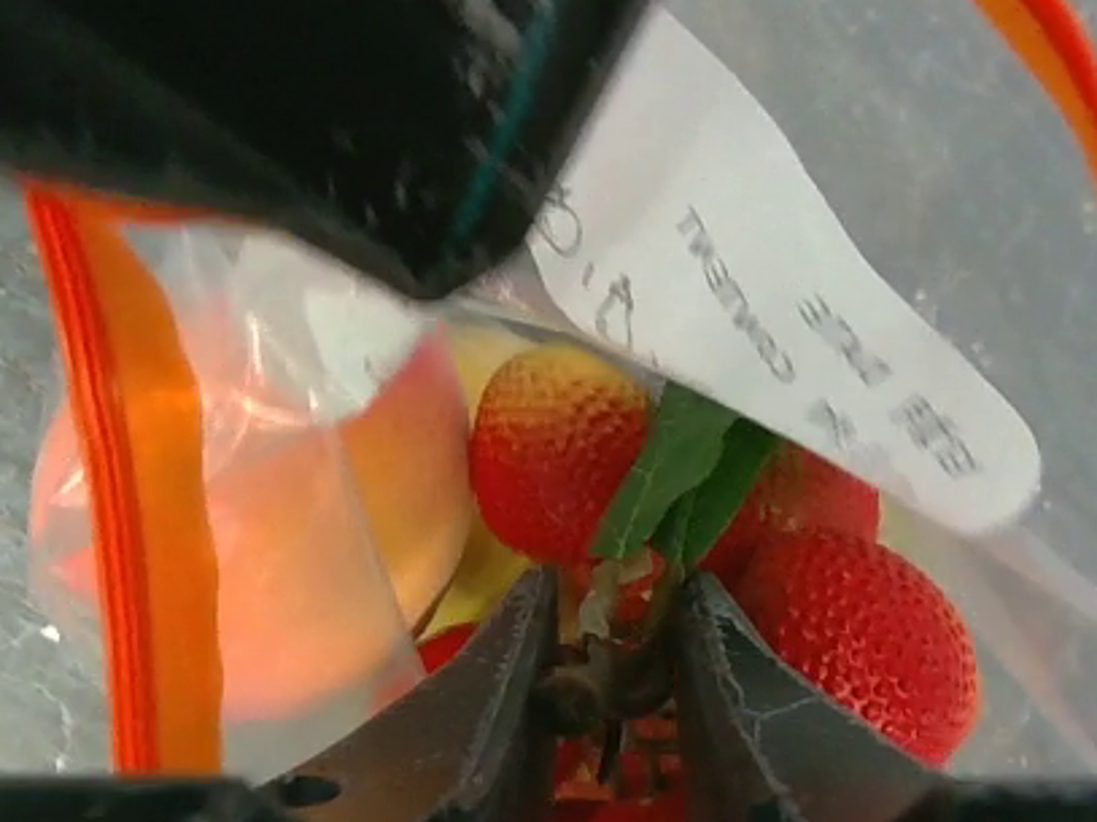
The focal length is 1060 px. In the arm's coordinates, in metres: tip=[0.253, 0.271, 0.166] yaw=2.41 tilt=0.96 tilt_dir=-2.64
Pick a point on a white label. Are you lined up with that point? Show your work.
White label: pixel (766, 324)
Going straight down, the gripper lands at: (617, 583)
Offset right in the picture ≈ 0.010 m
Offset up in the picture ≈ 0.034 m
Picture right, in the arm's axes = (cos(yaw), sin(yaw)) = (cos(2.41), sin(2.41)) = (-0.744, 0.668)
Picture up, in the arm's axes = (-sin(yaw), cos(yaw)) = (-0.668, -0.744)
Move = offset right · picture right + offset up · picture up = 0.010 · (-0.744, 0.668) + 0.034 · (-0.668, -0.744) = (-0.030, -0.019) m
Goal = tip + move = (0.253, 0.271) + (-0.030, -0.019) = (0.223, 0.252) m
Distance to move = √((-0.030)² + (-0.019)²) = 0.036 m
Lined up (within 0.02 m)? 0.036 ≥ 0.02, so no
